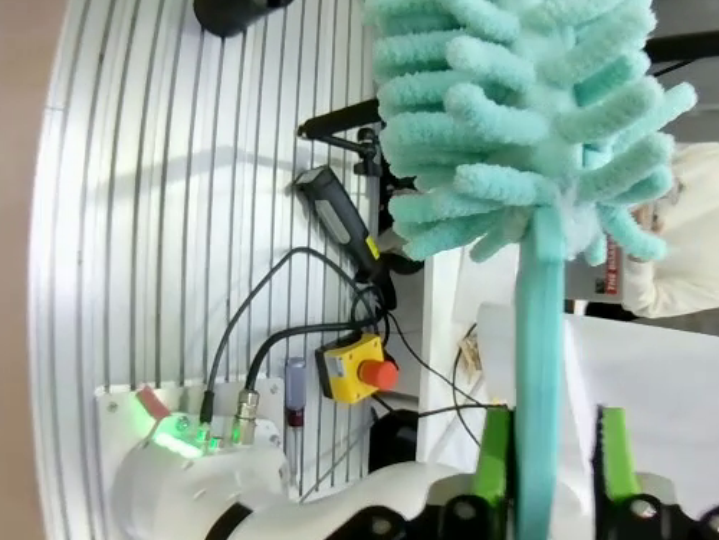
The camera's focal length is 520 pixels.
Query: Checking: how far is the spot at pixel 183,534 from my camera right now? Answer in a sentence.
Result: From the lens, the spot at pixel 183,534 is about 361 millimetres away.
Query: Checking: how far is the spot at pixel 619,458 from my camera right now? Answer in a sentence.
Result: From the lens, the spot at pixel 619,458 is about 106 millimetres away.
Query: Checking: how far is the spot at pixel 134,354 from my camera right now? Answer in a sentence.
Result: From the lens, the spot at pixel 134,354 is about 471 millimetres away.
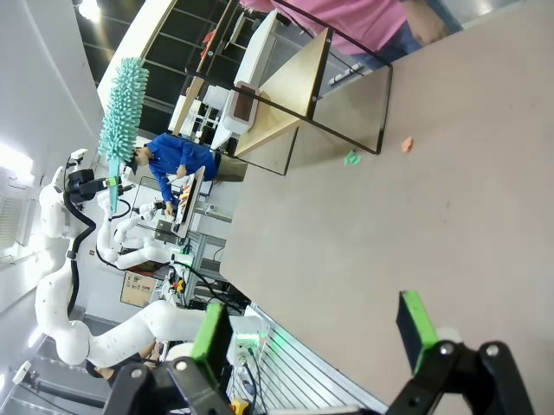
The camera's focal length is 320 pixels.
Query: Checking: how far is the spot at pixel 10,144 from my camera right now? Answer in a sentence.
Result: From the lens, the spot at pixel 10,144 is about 2001 millimetres away.
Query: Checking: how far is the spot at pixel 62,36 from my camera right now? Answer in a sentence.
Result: From the lens, the spot at pixel 62,36 is about 1943 millimetres away.
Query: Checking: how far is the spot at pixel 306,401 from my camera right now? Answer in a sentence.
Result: From the lens, the spot at pixel 306,401 is about 654 millimetres away.
